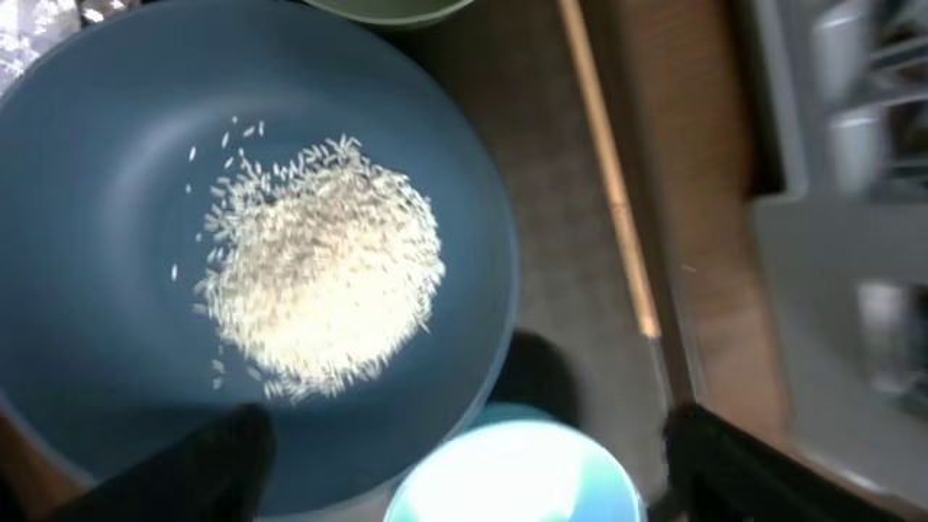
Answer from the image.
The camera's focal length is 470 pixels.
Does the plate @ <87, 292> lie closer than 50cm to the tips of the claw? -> yes
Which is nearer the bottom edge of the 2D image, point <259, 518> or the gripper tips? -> point <259, 518>
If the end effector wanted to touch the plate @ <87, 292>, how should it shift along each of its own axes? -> left: 17.0cm, down: 3.2cm, forward: 11.0cm
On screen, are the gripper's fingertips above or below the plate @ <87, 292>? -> below
